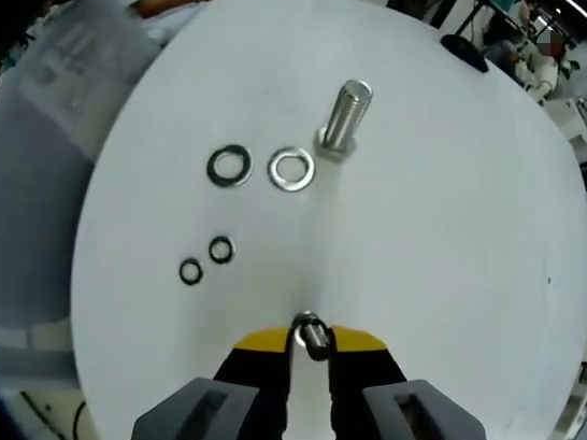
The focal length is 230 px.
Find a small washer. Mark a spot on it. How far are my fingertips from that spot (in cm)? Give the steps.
Where the fingertips would meet: pixel (309, 332), depth ≈ 12.5 cm
Small washer: pixel (296, 153), depth ≈ 16.4 cm
Ahead = object depth - fingertip depth = 16.4 - 12.5 = 3.9 cm
Right of the fingertips ≈ -0.9 cm
Down from the fingertips ≈ -11.8 cm
Distance = sqrt(ahead^2 + right^2 + down^2) = sqrt(3.9^2 + (-0.9)^2 + (-11.8)^2) = 12.5 cm
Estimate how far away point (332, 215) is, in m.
0.158
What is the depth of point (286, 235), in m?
0.152
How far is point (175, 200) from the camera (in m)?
0.149
